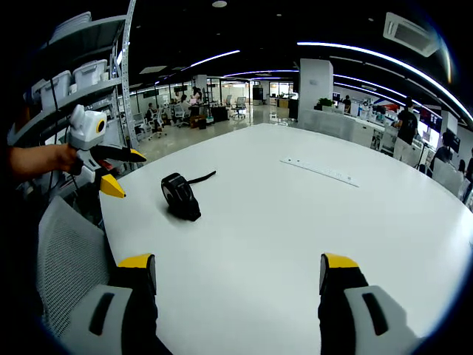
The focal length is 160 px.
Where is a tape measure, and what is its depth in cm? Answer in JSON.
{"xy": [181, 195], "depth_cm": 29.8}
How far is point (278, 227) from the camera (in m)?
0.292
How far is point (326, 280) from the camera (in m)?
0.071
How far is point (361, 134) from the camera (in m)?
2.283
